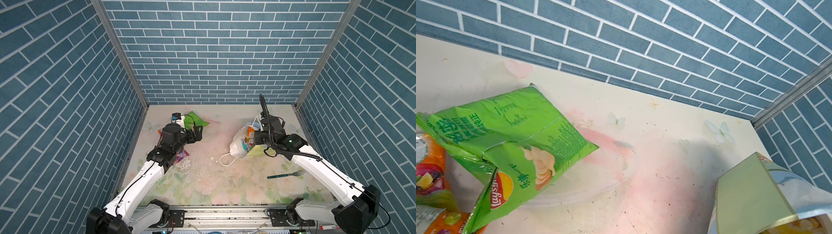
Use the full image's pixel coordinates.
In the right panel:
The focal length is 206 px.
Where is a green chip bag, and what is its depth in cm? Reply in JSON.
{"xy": [515, 133], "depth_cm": 27.1}
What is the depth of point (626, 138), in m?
0.47
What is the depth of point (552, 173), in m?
0.28
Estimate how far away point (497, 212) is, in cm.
22.1
